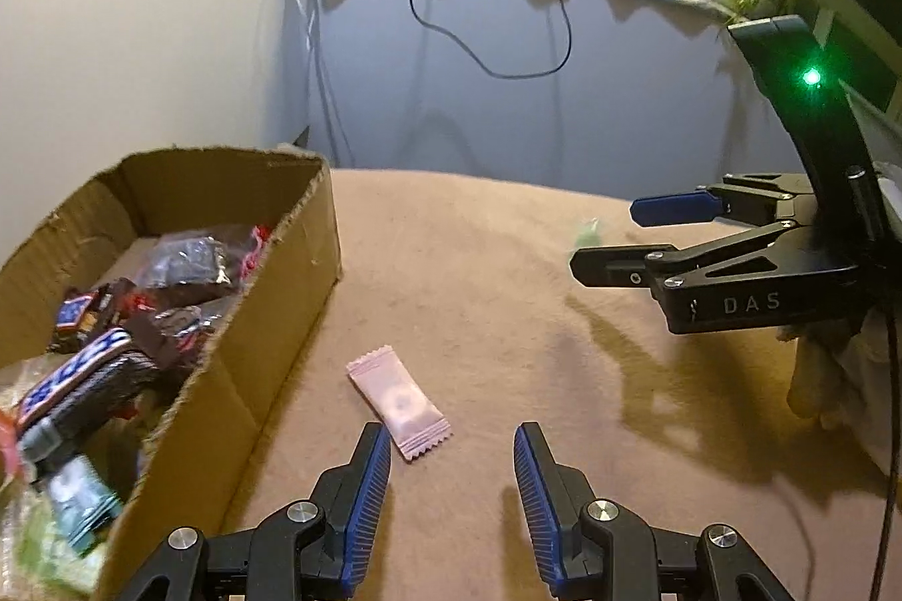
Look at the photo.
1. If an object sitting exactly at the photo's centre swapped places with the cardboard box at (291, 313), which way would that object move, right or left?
left
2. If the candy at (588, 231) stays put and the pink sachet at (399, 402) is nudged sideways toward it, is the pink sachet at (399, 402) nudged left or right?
right
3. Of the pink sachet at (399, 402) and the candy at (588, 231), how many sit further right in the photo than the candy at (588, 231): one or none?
none
